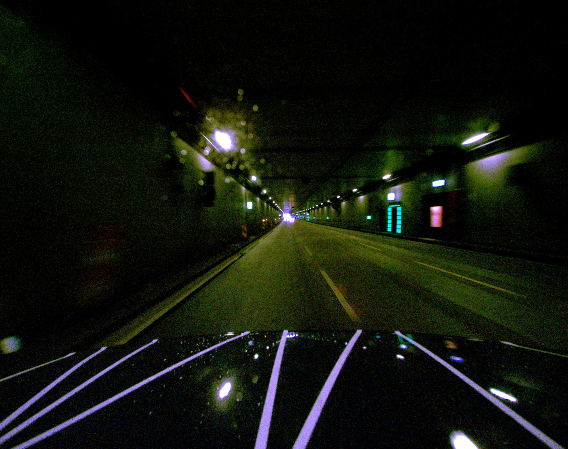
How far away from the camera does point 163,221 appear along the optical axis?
618cm

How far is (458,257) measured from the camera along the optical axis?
7.89 metres

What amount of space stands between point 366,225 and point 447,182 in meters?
13.2

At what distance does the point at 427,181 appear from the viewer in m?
13.8

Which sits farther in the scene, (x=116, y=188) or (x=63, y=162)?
(x=116, y=188)

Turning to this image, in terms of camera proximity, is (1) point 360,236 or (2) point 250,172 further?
(1) point 360,236

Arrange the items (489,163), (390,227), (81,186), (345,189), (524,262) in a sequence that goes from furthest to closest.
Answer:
(345,189) > (390,227) > (489,163) > (524,262) > (81,186)

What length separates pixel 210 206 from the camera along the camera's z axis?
28.5 ft

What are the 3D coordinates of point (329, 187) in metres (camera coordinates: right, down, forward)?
(5.34, -4.30, 25.30)

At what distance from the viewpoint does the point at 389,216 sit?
62.9ft

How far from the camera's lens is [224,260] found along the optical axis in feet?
28.6

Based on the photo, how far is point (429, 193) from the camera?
13.7 meters

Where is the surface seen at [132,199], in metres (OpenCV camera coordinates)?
(-3.41, -0.57, 4.95)

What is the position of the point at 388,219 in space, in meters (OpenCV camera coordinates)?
(9.42, -0.42, 19.52)

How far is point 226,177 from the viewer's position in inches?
494

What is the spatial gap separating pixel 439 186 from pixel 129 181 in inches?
567

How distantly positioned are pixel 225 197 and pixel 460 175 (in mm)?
12436

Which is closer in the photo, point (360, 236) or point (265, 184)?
point (360, 236)

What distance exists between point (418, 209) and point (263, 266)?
1253 centimetres

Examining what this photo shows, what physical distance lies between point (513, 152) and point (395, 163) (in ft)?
20.3

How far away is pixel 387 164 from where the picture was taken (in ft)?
47.6

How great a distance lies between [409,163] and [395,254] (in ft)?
27.2

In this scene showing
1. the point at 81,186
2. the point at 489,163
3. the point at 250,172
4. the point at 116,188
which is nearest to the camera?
the point at 81,186
